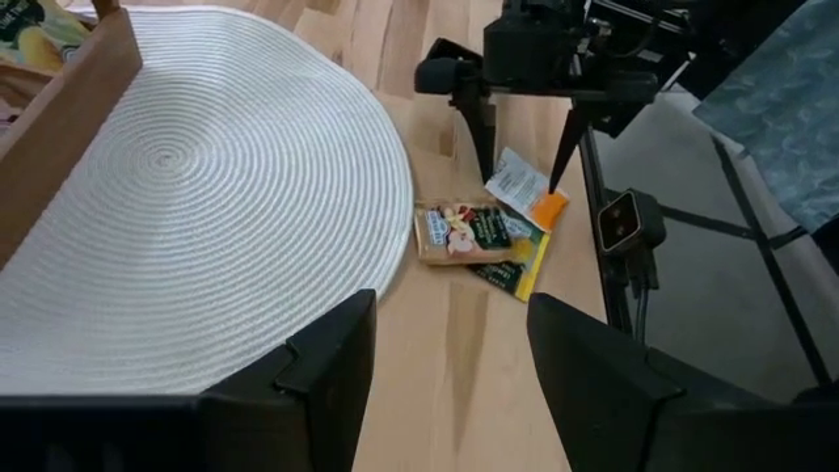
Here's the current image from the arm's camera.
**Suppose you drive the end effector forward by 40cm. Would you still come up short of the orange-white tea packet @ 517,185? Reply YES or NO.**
NO

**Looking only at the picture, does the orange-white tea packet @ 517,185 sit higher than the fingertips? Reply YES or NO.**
YES

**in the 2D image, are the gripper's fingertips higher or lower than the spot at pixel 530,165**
lower

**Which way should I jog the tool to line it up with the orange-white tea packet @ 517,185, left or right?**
right

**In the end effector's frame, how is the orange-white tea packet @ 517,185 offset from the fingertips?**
7.5cm to the right, 3.0cm down, 28.1cm forward

